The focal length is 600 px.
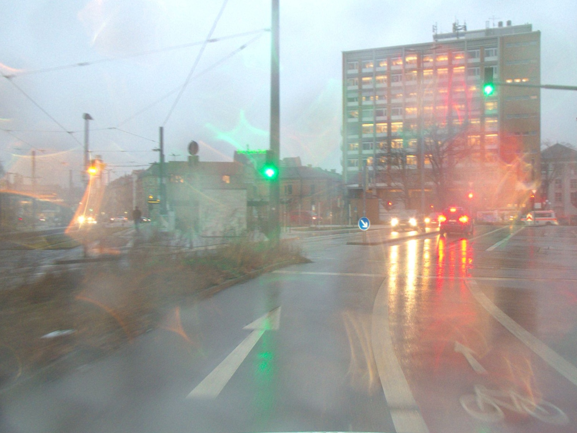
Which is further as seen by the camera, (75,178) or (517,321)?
(75,178)

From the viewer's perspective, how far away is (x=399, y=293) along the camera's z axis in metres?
27.9

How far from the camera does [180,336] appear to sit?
7372 mm

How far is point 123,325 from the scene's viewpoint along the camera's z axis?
7.35 m

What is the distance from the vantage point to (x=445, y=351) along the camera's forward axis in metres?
6.81

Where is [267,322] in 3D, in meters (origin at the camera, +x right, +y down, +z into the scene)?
(-0.29, 1.39, 8.24)

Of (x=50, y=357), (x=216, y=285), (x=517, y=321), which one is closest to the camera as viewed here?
(x=50, y=357)

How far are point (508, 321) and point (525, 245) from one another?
194ft

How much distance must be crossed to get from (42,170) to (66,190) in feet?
10.9

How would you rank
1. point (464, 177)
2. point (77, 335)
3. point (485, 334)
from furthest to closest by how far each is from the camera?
point (464, 177)
point (485, 334)
point (77, 335)

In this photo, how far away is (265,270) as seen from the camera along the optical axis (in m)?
14.8

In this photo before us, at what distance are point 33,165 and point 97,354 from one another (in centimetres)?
1853

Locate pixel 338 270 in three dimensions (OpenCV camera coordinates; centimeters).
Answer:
(242, 245, 2844)

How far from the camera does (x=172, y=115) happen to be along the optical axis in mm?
24256

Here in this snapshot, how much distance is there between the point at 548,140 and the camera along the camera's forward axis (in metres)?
55.3

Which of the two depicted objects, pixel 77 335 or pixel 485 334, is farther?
pixel 485 334

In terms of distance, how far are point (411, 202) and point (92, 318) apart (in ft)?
73.9

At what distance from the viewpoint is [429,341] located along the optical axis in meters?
7.42

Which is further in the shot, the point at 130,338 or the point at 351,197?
the point at 351,197

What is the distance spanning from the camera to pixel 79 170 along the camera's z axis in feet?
66.5

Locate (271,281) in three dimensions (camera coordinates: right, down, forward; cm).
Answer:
(-38, 137, 1336)

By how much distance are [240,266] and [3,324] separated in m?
8.54

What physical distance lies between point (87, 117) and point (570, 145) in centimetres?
4612
